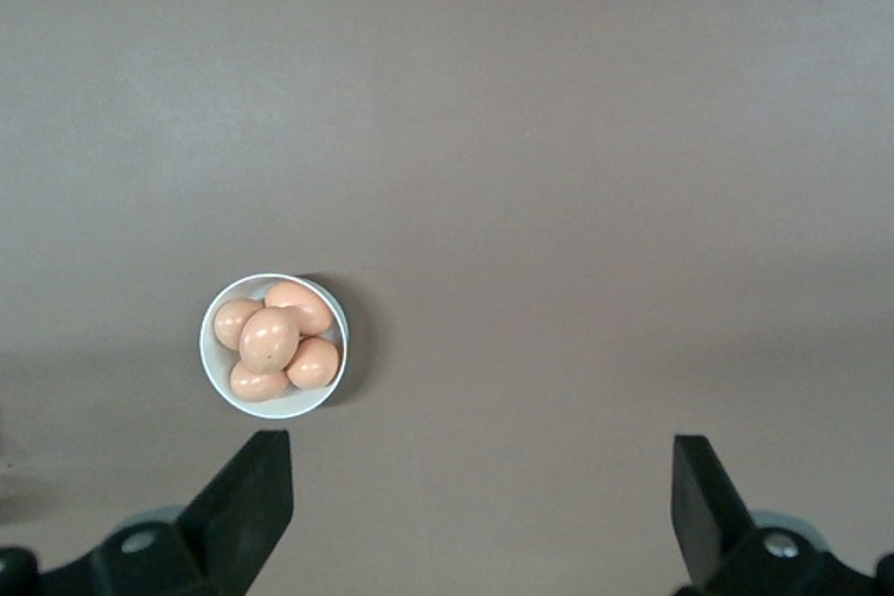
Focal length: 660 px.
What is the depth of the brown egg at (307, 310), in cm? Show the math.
Real span ≈ 5.5 cm
Edge pixels: (273, 285), (328, 327)
Span in the image = √((328 - 273)² + (327 - 285)²) = 69 px
Distance from the camera = focal length × real span / span in the image = 660 × 5.5 / 69 = 52.6 cm
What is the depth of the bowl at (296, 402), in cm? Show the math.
Real span ≈ 11.5 cm
Edge pixels: (199, 346), (346, 346)
Span in the image = 346 - 199 = 147 px
Distance from the camera = focal length × real span / span in the image = 660 × 11.5 / 147 = 51.6 cm
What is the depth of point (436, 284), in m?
0.564
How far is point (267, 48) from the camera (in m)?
0.549
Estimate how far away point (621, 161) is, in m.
0.553
